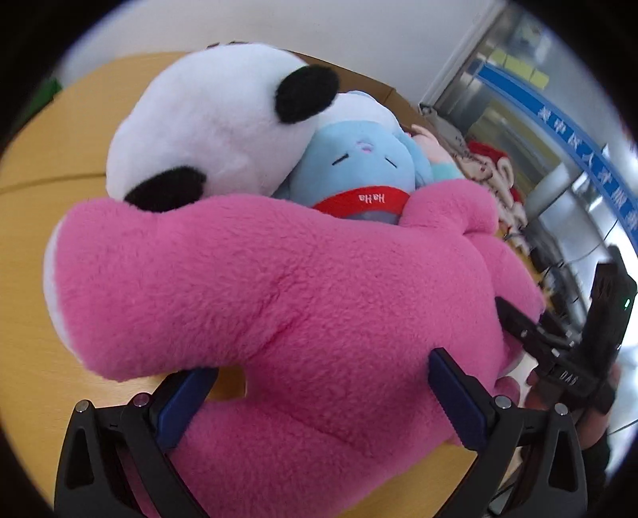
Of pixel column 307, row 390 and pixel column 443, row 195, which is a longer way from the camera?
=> Pixel column 443, row 195
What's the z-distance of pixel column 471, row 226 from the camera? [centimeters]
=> Approximately 16.8 centimetres
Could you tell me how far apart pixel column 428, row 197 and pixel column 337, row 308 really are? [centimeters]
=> Approximately 12.4 centimetres
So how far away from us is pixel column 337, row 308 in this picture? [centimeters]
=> Approximately 8.9 centimetres
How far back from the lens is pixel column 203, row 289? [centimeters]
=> Approximately 7.0 centimetres
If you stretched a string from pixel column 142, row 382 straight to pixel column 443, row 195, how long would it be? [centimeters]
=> Approximately 24.8 centimetres
